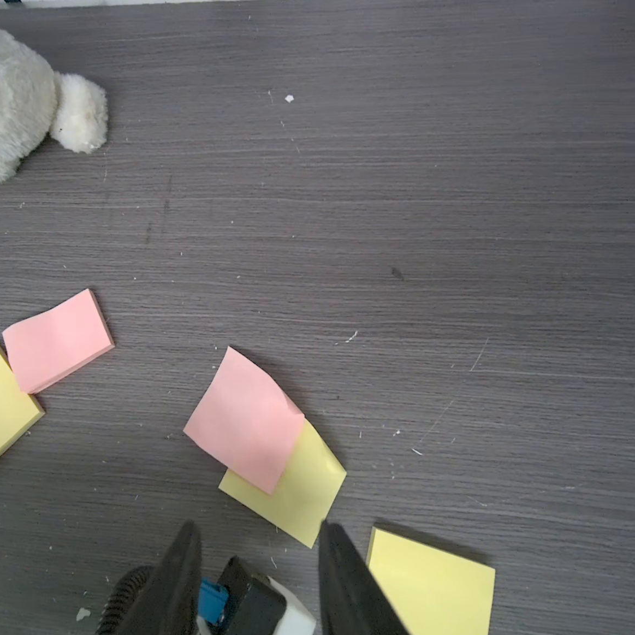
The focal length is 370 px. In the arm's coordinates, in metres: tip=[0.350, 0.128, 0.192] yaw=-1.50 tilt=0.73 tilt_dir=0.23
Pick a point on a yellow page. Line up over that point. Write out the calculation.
Yellow page: at (295, 493)
Where the gripper would land: (301, 474)
Offset right in the image ≈ -0.005 m
Offset up in the image ≈ -0.012 m
Image right, in the arm's axes = (cos(yaw), sin(yaw)) = (cos(-1.50), sin(-1.50)) = (0.071, -0.997)
Image up, in the arm's axes = (-sin(yaw), cos(yaw)) = (0.997, 0.071)
Move = offset right × image right + offset up × image up = -0.005 × (0.071, -0.997) + (-0.012) × (0.997, 0.071) = (-0.012, 0.004) m
Target = tip + move = (0.350, 0.128) + (-0.012, 0.004) = (0.338, 0.132) m
Distance to move = √((-0.012)² + 0.004²) = 0.013 m
Lined up already (within 0.02 m)? 0.013 < 0.02, so yes
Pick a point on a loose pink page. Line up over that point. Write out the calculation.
Loose pink page: at (244, 419)
Where the gripper would land: (301, 474)
Offset right in the image ≈ -0.041 m
Offset up in the image ≈ 0.035 m
Image right, in the arm's axes = (cos(yaw), sin(yaw)) = (cos(-1.50), sin(-1.50)) = (0.071, -0.997)
Image up, in the arm's axes = (-sin(yaw), cos(yaw)) = (0.997, 0.071)
Move = offset right × image right + offset up × image up = -0.041 × (0.071, -0.997) + 0.035 × (0.997, 0.071) = (0.032, 0.043) m
Target = tip + move = (0.350, 0.128) + (0.032, 0.043) = (0.382, 0.171) m
Distance to move = √(0.032² + 0.043²) = 0.054 m
Lined up already (within 0.02 m)? 0.054 ≥ 0.02, so no
